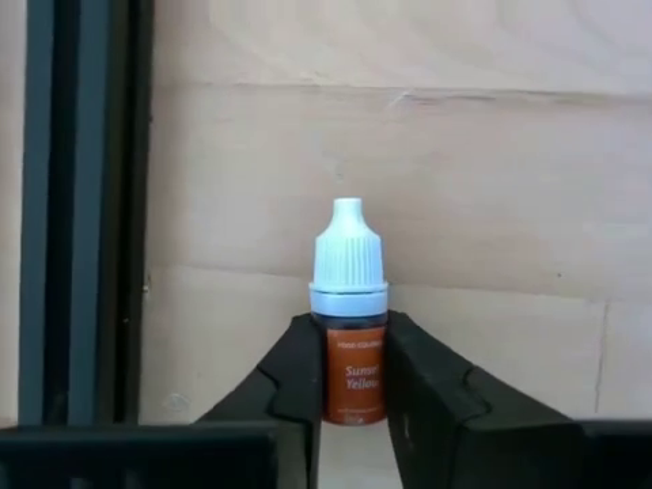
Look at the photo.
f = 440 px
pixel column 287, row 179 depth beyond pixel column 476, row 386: 2.9 cm
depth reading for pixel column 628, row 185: 9.2 cm
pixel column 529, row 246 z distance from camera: 9.4 cm
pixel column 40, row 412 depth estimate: 9.8 cm
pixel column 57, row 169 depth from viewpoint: 9.3 cm
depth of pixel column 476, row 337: 9.7 cm
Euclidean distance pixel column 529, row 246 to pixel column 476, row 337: 2.2 cm
